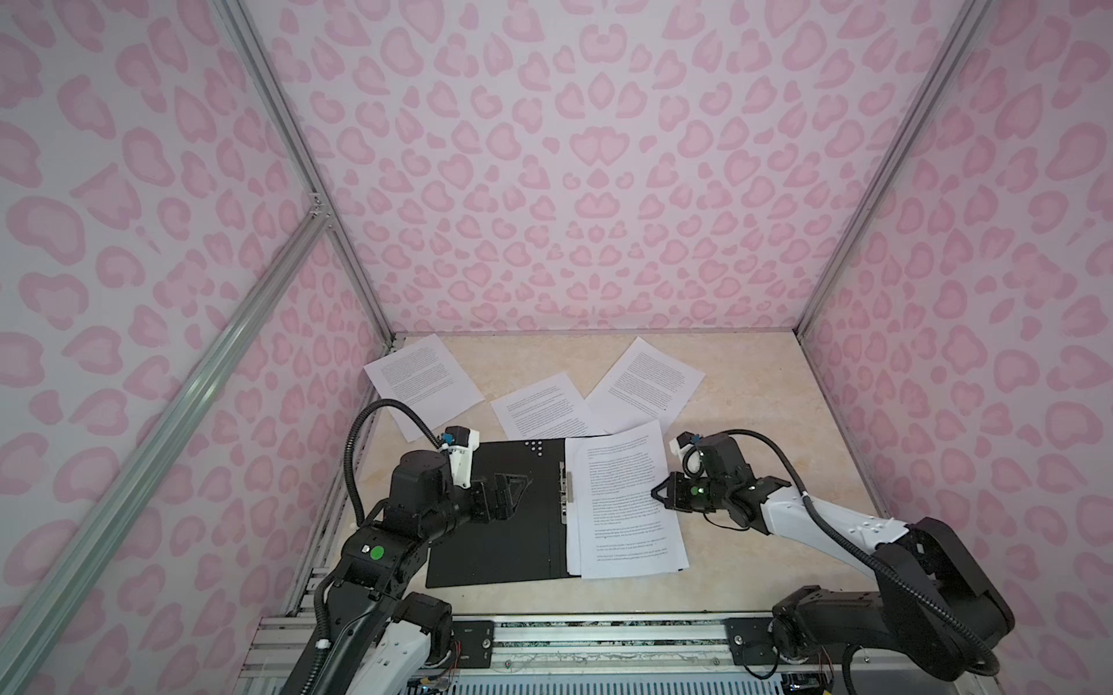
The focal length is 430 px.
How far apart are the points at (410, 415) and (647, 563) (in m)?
0.529
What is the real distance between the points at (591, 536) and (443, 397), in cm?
51.1
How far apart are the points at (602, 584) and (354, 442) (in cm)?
53.3
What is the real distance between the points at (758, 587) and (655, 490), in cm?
25.2
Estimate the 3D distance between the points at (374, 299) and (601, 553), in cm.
86.1
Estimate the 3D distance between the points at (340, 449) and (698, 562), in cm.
84.3
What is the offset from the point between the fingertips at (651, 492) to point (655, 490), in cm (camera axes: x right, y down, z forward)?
0.5, -0.7, -1.3
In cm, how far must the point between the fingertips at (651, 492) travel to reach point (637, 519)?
6.0
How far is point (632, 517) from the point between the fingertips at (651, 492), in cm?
6.4
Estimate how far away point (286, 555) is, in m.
0.848
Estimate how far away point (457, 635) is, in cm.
75.2
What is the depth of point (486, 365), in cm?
116.8
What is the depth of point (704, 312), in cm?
122.7
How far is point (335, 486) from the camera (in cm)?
99.6
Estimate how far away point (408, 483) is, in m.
0.533
